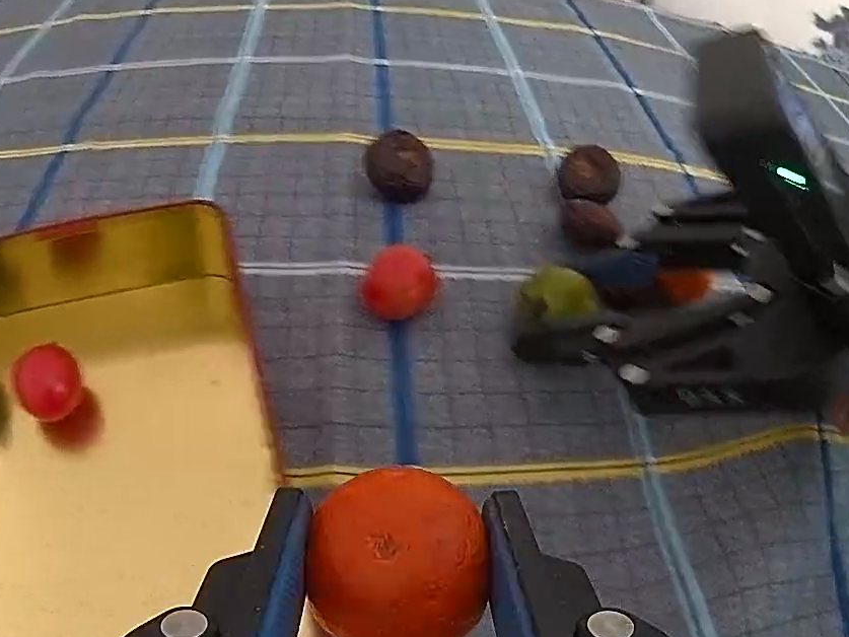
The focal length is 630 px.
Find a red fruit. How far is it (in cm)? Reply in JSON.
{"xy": [399, 286], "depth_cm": 26.6}
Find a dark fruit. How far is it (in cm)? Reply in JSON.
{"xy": [399, 167], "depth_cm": 31.7}
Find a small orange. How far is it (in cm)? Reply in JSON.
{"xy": [399, 543], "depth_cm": 10.4}
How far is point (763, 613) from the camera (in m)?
0.21
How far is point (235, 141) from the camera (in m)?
0.35
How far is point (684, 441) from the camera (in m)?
0.26
